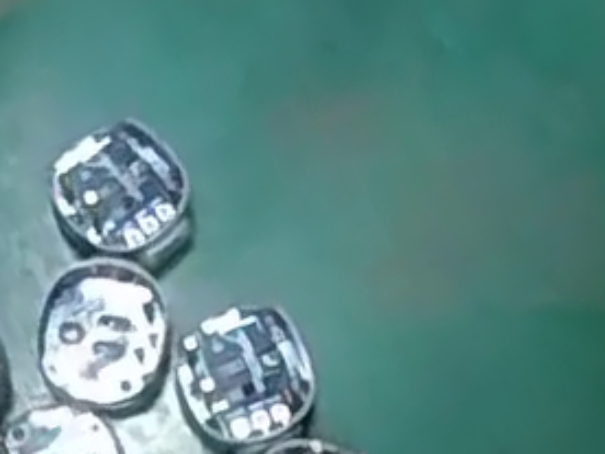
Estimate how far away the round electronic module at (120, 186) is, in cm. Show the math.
Edges: (126, 120), (127, 259)
Actual span ≈ 2.7 cm
Apparent span = sqrt((127 - 126)^2 + (259 - 120)^2) = 139 px
Focal length ≈ 1400 px
Distance from the camera = focal length * actual span / apparent span = 1400 * 2.7 / 139 = 27.2 cm
